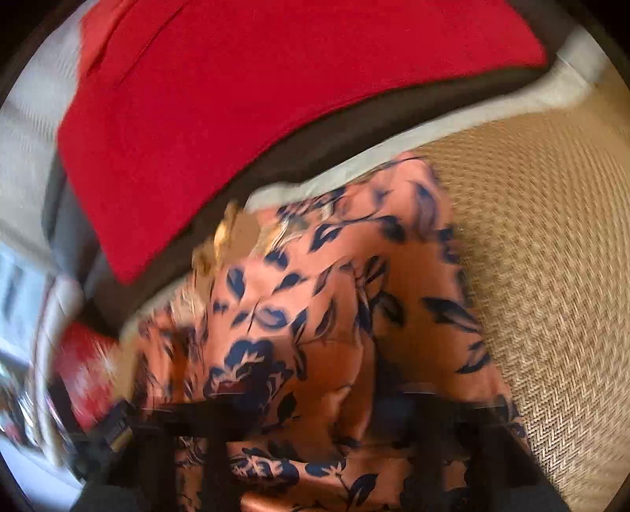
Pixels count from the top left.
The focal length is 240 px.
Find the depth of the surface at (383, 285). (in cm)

11.8 cm from the camera.

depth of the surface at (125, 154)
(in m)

Estimated at 0.237 m.

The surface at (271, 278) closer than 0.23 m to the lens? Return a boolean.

True

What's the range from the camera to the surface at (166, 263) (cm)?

Depth: 36.3 cm.

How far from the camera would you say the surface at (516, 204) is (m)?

That's 0.126 m.

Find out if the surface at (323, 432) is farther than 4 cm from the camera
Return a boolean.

True

